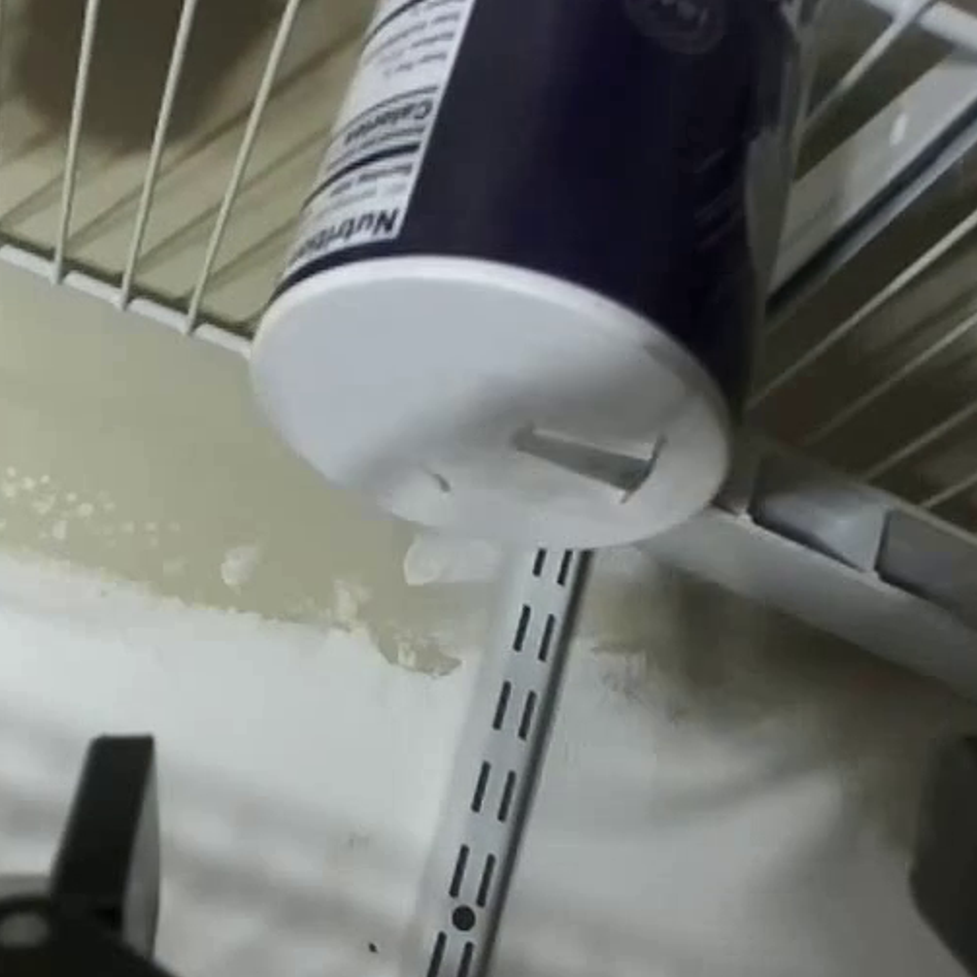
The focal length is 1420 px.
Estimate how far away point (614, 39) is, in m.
0.226
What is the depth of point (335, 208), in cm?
23.1
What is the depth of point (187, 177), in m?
0.448
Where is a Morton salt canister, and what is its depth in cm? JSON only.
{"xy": [513, 313], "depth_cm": 21.5}
